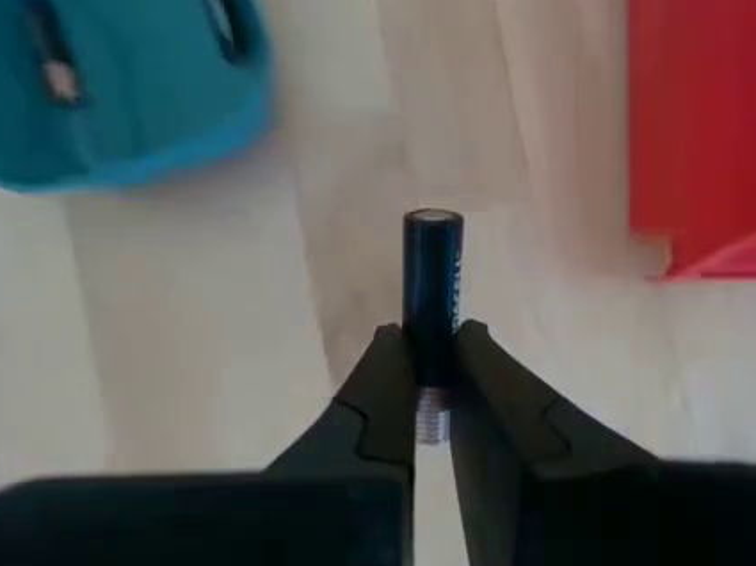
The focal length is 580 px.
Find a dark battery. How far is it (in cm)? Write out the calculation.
Pixel: (434, 226)
Endpoints: (431, 387), (434, 209)
Span in the image = sqrt((434 - 431)^2 + (387 - 209)^2) = 178 px
Real span: about 2.9 cm
Depth = focal length * real span / span in the image = 580 * 2.9 / 178 = 9.4 cm
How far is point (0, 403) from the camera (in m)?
0.250
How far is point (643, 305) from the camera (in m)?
0.249
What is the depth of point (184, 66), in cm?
23.5
